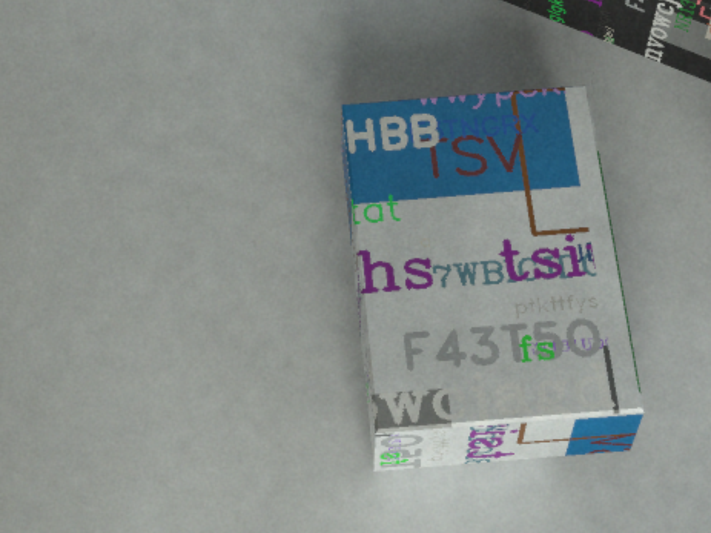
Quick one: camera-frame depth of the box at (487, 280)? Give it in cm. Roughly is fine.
About 49 cm
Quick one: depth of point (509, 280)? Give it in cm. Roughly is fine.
About 49 cm
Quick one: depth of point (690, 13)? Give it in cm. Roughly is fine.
About 52 cm
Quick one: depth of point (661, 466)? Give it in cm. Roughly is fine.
About 50 cm
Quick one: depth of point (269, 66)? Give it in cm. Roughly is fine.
About 55 cm
